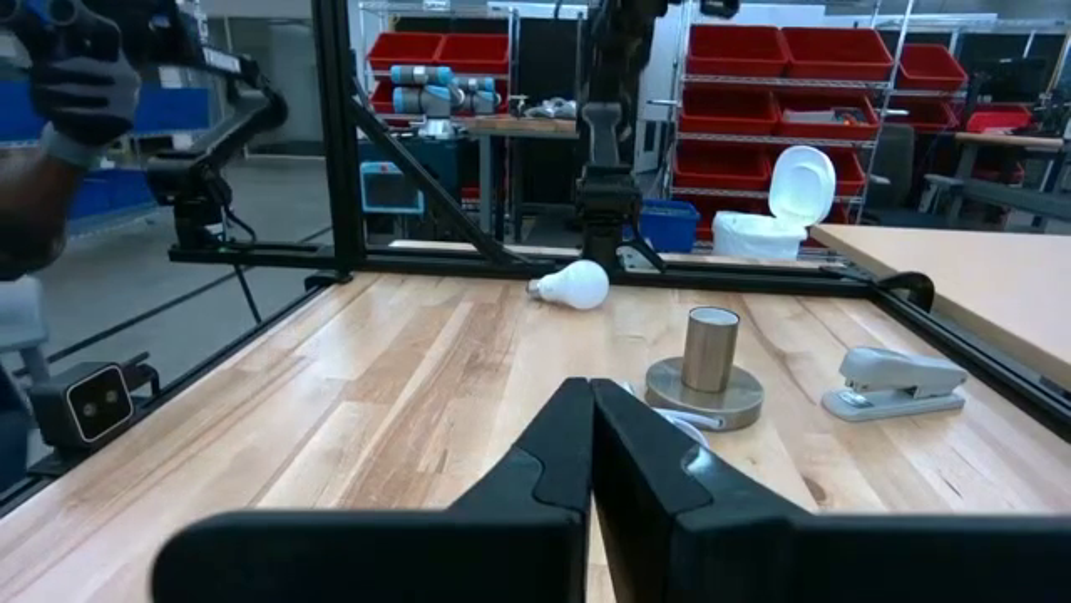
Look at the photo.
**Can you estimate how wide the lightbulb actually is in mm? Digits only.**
48

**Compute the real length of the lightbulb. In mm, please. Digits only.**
78

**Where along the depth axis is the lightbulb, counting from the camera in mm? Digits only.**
642

